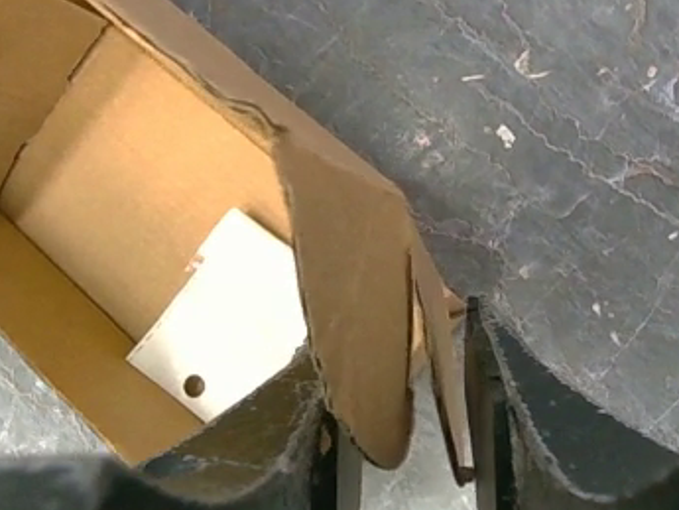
Input: What's the depth of point (61, 211) in this frame, in centimeters? Round it. Digits only.
Output: 31
Input: Quick sanity check: point (601, 142) more than 50 centimetres out from the camera?
Output: no
Input: Depth difference? point (65, 312) vs. point (630, 127). In centimeters, please. Round it. Digits only.
Output: 5
Input: Is the distance from the camera to point (292, 369) smaller than the distance from the camera to point (394, 8)?
Output: yes
Input: Now find how far point (394, 8) is from point (61, 211). In centimeters, please. Round it. Digits only.
Output: 15
Input: How far is point (601, 142) away from point (292, 369), in centimeters? Round it. Digits only.
Output: 17
Input: From the camera, how far is point (642, 14), in centimeters? Round it. Digits only.
Output: 24
